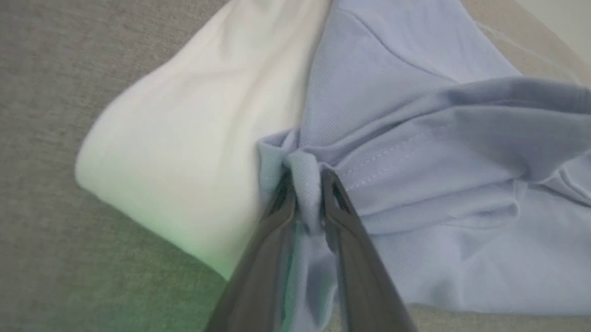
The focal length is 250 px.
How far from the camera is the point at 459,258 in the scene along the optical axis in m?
0.12

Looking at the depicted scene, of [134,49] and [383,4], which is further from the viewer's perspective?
[383,4]

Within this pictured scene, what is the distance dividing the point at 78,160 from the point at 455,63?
20.4 centimetres

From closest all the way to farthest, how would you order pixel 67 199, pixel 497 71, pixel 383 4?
pixel 67 199, pixel 383 4, pixel 497 71

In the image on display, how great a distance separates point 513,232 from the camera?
0.15 meters

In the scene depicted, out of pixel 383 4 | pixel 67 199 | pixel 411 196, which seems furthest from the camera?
pixel 383 4

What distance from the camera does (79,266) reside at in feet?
0.26

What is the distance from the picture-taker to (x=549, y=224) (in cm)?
16.1

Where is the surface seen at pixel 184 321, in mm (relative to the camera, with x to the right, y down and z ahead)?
(-39, 55, 86)

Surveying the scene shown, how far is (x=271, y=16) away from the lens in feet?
0.40

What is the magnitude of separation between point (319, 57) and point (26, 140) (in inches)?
4.71

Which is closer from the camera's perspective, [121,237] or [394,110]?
[121,237]

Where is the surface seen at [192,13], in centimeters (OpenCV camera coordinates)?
(-4.9, -7.2, 11.3)

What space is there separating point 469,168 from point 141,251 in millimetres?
147

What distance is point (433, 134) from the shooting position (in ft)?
0.38

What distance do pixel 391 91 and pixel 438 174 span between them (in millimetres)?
48

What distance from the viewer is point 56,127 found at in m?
0.08

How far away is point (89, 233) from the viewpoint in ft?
0.27

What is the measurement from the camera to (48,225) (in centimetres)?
7.8

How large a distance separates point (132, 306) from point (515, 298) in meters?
0.21

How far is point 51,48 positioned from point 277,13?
95mm

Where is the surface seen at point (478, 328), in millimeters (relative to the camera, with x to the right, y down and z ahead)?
(109, 98, 139)

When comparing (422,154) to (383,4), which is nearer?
(422,154)
